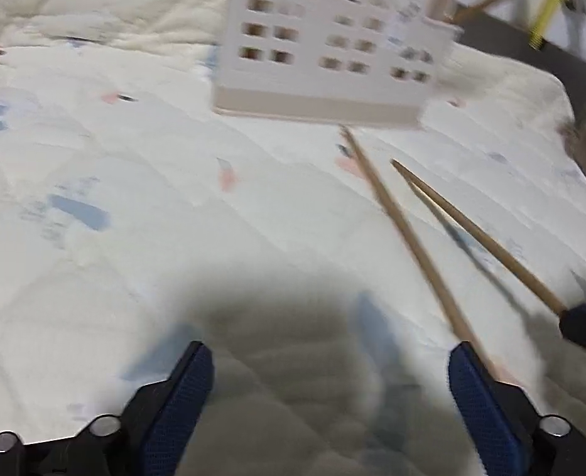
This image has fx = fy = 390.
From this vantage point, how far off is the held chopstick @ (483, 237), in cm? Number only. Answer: 23.0
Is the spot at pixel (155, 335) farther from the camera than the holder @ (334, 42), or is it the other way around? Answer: holder @ (334, 42)
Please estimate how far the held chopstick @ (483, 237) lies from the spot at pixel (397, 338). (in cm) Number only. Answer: 10.2
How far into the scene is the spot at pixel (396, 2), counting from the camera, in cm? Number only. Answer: 23.7
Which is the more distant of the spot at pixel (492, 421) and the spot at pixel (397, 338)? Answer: spot at pixel (397, 338)
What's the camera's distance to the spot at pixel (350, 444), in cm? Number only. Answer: 14.0
